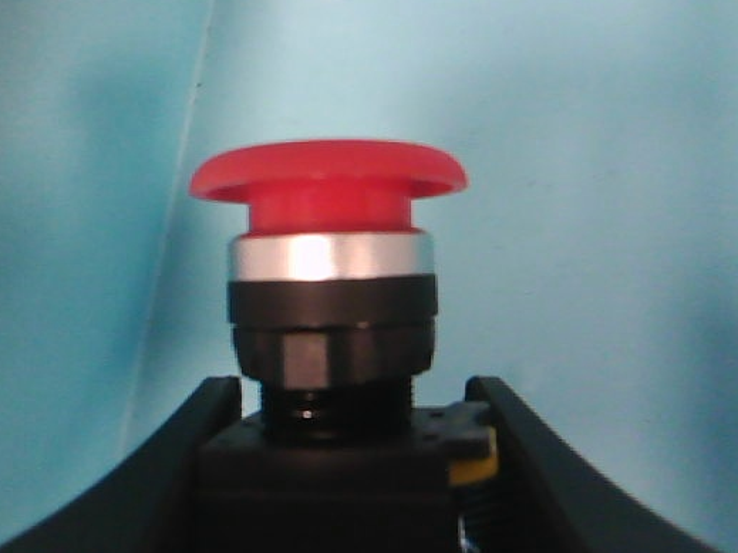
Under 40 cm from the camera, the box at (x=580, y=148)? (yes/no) yes
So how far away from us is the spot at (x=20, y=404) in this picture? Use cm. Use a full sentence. The distance from the camera to the spot at (x=20, y=404) is 15.0 cm.
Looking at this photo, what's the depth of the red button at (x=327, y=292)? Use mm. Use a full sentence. In camera coordinates, the red button at (x=327, y=292) has a depth of 91 mm.
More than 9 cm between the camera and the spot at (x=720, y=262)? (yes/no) yes
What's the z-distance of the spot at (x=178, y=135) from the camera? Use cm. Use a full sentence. Measured from the camera, the spot at (x=178, y=135) is 22.0 cm away.
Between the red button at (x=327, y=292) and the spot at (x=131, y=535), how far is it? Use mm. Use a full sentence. From the spot at (x=131, y=535) to the red button at (x=327, y=292) it is 36 mm.
